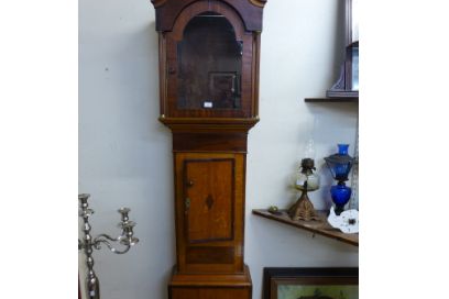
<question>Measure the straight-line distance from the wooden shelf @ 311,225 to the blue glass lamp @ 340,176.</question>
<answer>Roughly 34 cm.</answer>
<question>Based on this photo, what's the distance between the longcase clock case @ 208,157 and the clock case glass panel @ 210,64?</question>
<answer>Roughly 51 cm.</answer>
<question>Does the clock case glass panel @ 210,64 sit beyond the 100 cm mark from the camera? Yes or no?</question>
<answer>Yes.</answer>
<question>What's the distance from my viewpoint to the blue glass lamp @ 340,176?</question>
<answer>Roughly 199 cm.</answer>
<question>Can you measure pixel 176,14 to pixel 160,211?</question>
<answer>Roughly 118 cm.</answer>
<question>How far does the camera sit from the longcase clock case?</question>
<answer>Roughly 191 cm.</answer>
